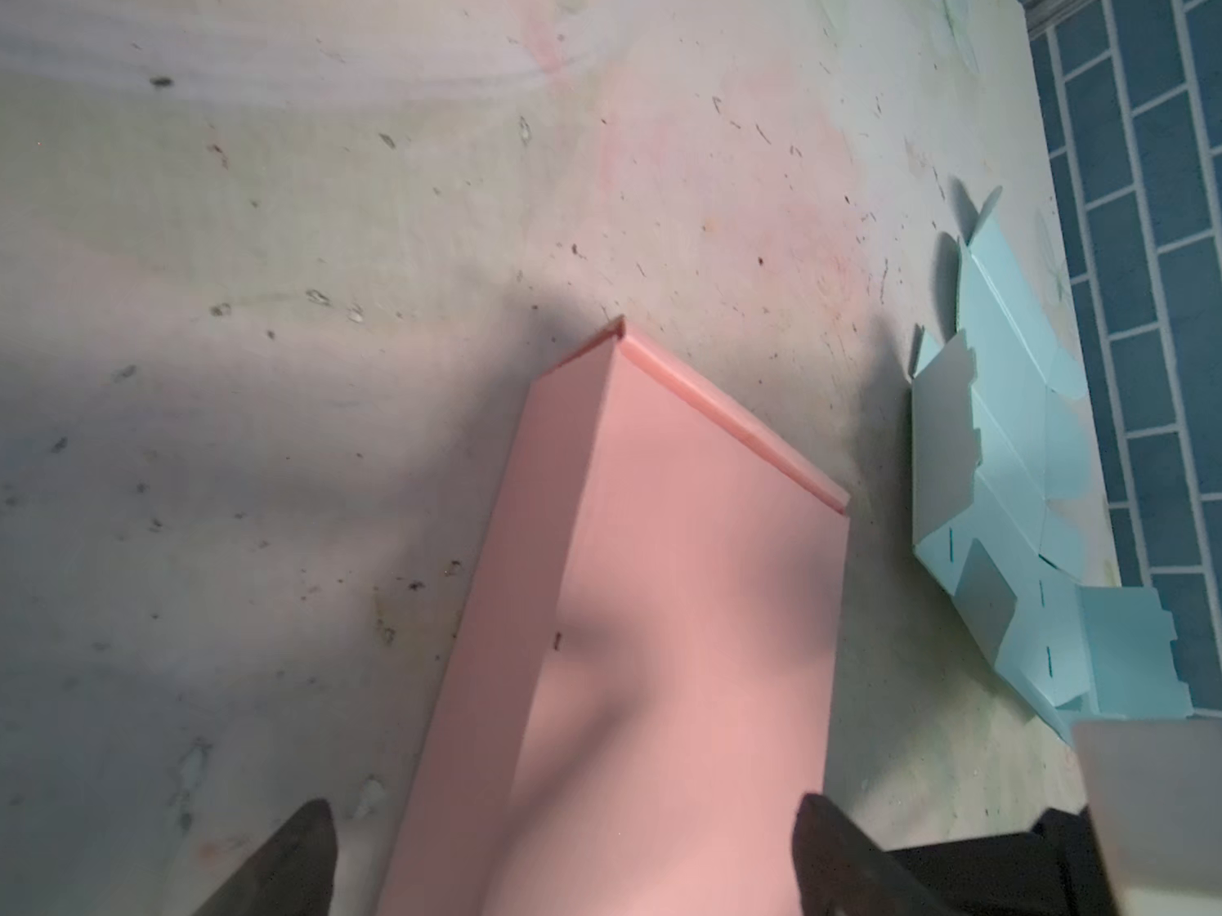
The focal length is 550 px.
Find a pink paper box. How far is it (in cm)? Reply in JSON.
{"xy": [621, 763], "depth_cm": 11.6}
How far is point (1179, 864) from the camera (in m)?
0.084
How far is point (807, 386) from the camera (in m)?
0.251
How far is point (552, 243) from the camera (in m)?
0.177
